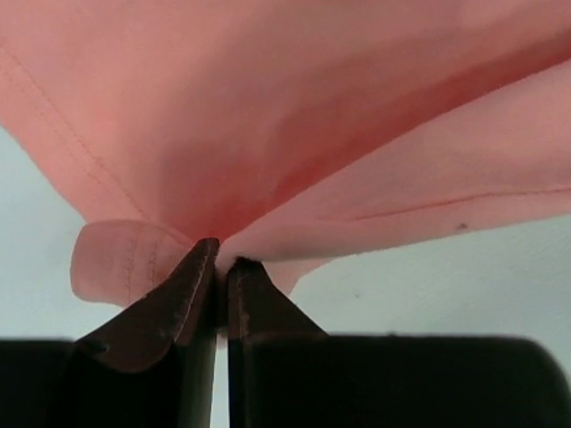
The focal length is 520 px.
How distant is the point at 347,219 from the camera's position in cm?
18.5

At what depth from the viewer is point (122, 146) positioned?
0.20 meters

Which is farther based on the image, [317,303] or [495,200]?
[317,303]

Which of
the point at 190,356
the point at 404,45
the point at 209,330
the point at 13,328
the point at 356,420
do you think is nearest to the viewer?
the point at 356,420

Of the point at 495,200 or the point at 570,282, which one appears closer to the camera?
the point at 495,200

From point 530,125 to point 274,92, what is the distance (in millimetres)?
89

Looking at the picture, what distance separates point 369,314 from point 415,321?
20 mm

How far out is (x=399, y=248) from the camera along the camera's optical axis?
21.4cm

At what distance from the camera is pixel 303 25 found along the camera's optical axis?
0.17 meters

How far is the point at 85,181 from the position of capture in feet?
0.69

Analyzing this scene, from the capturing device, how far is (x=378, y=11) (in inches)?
6.74

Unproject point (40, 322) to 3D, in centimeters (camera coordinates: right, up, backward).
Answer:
(-12.3, -5.4, -24.9)

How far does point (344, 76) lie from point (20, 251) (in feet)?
0.54

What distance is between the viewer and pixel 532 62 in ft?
0.58

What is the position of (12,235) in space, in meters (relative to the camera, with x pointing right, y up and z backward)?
(-0.124, -0.010, -0.224)

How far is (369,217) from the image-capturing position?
0.19m

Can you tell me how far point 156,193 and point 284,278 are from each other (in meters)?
0.06

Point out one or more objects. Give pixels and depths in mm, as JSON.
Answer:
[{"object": "cloth", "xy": [264, 66], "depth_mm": 180}]
